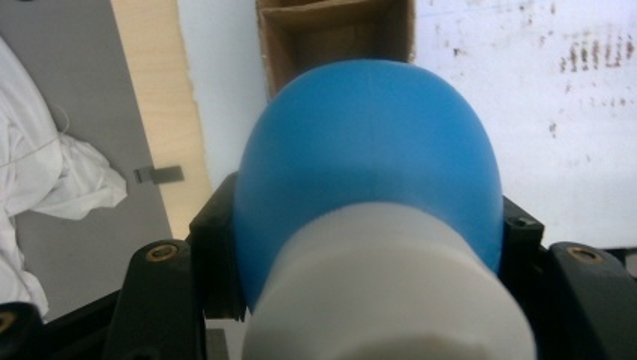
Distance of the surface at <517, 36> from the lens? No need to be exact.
349 millimetres
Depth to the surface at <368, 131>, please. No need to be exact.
80 millimetres
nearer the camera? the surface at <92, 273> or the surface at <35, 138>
the surface at <35, 138>
